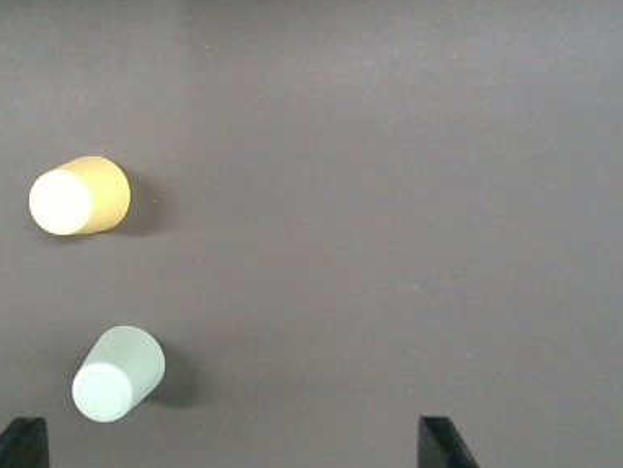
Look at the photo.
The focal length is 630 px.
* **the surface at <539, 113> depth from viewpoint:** 0.604 m
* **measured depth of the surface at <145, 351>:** 0.613 m
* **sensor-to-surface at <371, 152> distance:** 0.609 m
